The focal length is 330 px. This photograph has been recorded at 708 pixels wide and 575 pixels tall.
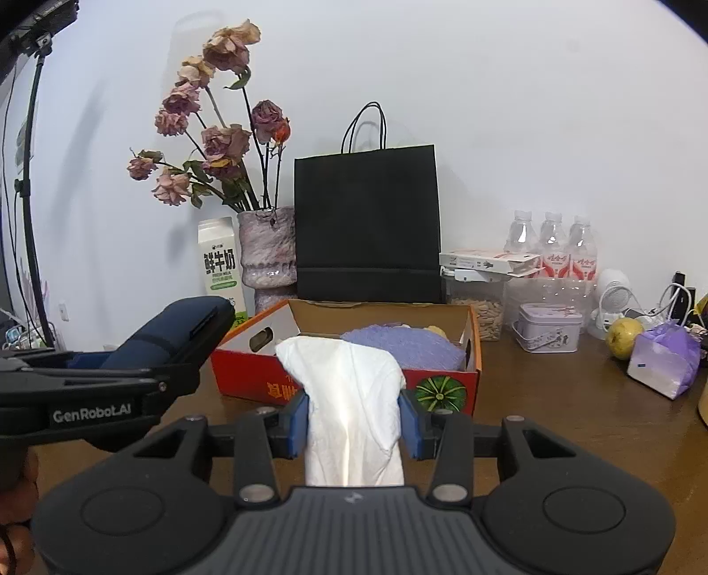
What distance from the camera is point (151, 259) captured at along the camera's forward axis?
0.827 metres

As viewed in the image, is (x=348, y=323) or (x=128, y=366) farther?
(x=348, y=323)

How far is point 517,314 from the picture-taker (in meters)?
0.548

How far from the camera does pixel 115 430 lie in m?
0.097

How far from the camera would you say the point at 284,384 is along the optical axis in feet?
1.222

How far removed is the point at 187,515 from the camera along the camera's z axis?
0.045m

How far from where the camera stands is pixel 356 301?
570mm

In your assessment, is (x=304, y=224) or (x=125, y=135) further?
(x=125, y=135)

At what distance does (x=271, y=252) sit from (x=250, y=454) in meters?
0.544

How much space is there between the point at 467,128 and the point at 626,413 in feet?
1.775

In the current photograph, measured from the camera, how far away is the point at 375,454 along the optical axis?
0.117 m

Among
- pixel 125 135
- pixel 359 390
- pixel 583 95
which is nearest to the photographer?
pixel 359 390

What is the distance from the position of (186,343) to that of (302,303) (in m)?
0.408

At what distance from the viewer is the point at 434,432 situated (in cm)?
9.6

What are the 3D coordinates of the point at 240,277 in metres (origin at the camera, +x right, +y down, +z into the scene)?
(-0.224, -0.081, 0.615)

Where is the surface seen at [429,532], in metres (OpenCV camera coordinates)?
(0.012, 0.035, 0.045)

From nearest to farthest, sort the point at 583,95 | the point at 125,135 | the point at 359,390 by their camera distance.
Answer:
the point at 359,390 → the point at 583,95 → the point at 125,135

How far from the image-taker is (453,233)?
23.47 inches

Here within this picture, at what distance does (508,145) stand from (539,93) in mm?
141

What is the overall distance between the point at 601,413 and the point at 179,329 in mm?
441

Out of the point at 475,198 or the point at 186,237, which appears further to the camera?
the point at 186,237

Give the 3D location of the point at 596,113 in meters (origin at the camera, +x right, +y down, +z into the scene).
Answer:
(0.477, -0.407, 0.418)
